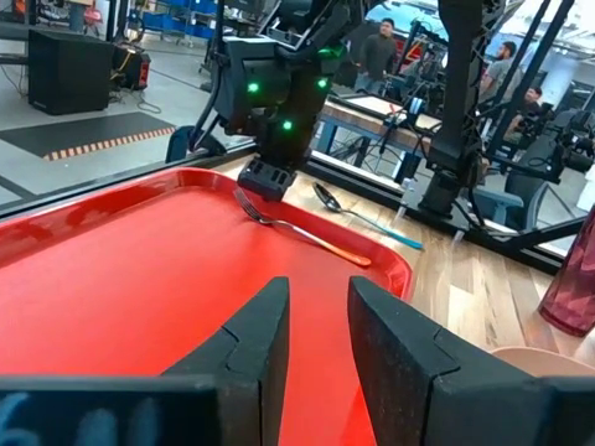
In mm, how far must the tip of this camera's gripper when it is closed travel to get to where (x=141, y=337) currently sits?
247

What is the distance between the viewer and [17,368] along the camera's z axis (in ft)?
0.83

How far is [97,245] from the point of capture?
15.49 inches

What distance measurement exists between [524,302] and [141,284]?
0.51 meters

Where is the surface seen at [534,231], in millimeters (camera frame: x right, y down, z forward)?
(406, 14, 694)

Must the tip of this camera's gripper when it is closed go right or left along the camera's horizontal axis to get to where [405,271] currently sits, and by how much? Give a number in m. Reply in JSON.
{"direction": "right", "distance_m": 0.128}

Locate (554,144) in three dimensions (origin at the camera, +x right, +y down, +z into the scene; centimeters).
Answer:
(112.5, -34.4, 177.7)

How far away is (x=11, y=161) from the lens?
7.431 ft

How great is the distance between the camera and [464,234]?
717 millimetres

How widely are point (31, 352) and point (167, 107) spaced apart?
422.6 centimetres

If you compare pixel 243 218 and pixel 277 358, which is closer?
pixel 277 358

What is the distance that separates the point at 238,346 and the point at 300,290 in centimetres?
36.9

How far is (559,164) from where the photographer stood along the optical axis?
5.151 ft

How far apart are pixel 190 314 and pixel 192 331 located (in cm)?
2.2

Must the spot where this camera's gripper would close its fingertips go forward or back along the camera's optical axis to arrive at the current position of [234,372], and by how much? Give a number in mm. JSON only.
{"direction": "back", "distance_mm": 51}

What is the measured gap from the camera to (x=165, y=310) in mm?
343

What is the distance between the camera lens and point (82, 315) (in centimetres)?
31.0

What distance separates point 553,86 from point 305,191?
4.80 m

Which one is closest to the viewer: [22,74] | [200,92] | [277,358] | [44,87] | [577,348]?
[277,358]

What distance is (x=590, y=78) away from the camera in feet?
13.93

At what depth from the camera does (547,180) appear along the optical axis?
165.3 centimetres

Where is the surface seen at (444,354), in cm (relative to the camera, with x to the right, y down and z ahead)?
(2.4, 2.1, 6.5)

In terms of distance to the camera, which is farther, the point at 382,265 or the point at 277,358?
the point at 382,265

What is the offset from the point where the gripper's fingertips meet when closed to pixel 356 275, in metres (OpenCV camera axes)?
(0.065, 0.045, 0.387)

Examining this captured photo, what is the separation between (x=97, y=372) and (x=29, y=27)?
3739 millimetres

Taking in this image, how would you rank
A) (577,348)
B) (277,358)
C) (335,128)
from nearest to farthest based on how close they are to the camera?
(277,358), (577,348), (335,128)
